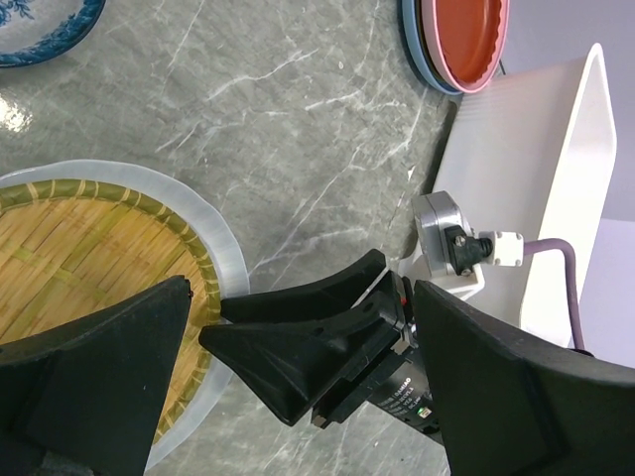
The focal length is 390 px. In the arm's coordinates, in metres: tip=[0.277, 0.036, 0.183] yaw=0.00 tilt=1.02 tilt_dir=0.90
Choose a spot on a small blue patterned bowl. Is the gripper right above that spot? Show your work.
Small blue patterned bowl: at (41, 30)
Going straight down, the gripper lands at: (158, 244)
Error right in the picture ≈ -0.052 m
Error up in the picture ≈ 0.113 m
Picture right, in the arm's axes = (cos(yaw), sin(yaw)) = (cos(0.00), sin(0.00)) = (1.000, 0.000)
Picture up, in the arm's axes = (-sin(yaw), cos(yaw)) = (0.000, 1.000)
Move = error right × picture right + error up × picture up = -0.052 × (1.000, 0.000) + 0.113 × (0.000, 1.000) = (-0.052, 0.113) m
Goal = tip + move = (0.277, 0.036) + (-0.052, 0.113) = (0.225, 0.149) m
Distance to move = √((-0.052)² + 0.113²) = 0.124 m
Lined up (within 0.02 m)? 0.124 ≥ 0.02, so no
